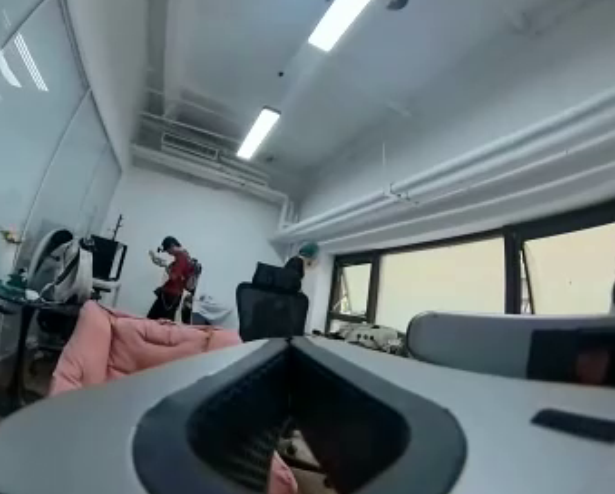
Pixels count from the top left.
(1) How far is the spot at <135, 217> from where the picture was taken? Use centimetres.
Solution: 361 cm.
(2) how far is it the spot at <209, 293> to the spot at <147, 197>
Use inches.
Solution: 70 in.
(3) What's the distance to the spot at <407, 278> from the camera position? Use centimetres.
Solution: 297 cm.
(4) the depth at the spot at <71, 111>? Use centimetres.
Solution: 156 cm.
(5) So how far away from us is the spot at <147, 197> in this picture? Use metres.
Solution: 3.74 m.
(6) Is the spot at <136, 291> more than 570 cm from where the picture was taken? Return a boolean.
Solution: False
